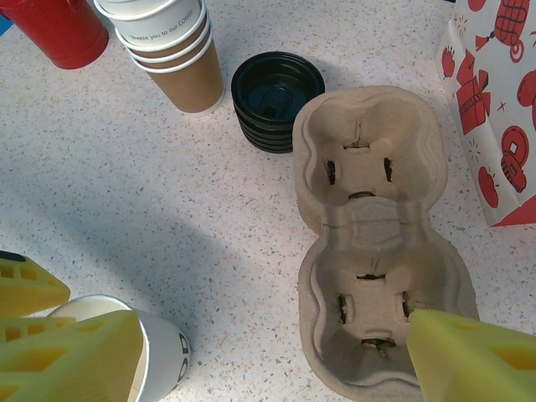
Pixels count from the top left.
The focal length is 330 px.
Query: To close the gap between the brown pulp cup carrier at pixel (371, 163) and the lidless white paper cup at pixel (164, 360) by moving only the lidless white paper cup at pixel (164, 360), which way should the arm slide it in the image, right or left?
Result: right
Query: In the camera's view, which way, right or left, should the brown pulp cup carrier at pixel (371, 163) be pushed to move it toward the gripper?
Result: left
